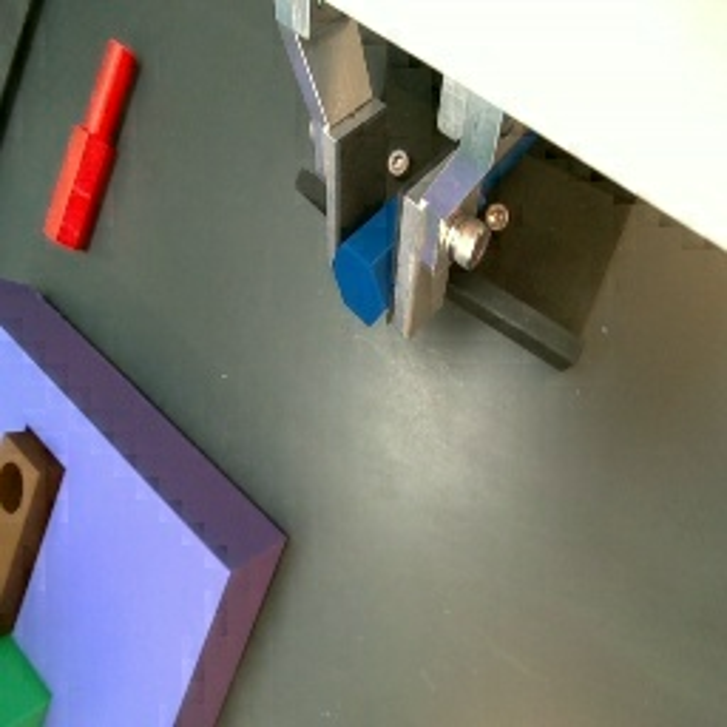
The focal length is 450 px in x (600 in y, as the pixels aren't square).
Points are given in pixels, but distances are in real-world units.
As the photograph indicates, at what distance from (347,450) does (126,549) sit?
0.109m

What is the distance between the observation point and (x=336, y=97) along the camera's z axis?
0.417 ft

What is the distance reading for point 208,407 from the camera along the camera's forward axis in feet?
0.837

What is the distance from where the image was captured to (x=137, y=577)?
0.657ft

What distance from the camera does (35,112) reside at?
0.316 metres

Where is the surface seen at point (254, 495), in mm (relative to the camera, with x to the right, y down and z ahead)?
(-55, 53, 243)

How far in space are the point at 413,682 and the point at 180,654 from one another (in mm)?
107

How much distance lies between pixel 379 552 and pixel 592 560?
0.094m

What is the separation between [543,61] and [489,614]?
181mm

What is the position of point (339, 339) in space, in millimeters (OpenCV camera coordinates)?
(-8, -11, 230)

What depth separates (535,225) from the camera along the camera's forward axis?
0.633 feet

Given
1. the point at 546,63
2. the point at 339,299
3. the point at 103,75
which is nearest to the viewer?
the point at 546,63

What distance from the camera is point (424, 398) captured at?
21.3 centimetres

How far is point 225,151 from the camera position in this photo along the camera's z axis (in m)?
0.258

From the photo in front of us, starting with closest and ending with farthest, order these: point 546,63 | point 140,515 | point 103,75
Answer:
point 546,63 → point 140,515 → point 103,75

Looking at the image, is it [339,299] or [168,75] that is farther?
[168,75]

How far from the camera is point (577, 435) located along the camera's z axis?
0.191 metres

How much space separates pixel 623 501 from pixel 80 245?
1.065 ft

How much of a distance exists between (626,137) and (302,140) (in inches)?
7.94

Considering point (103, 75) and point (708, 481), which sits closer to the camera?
point (708, 481)

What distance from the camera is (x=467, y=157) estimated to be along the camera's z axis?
108 millimetres

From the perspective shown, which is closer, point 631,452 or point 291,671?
point 631,452

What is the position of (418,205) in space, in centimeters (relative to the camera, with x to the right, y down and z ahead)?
(1.6, -3.1, 11.4)
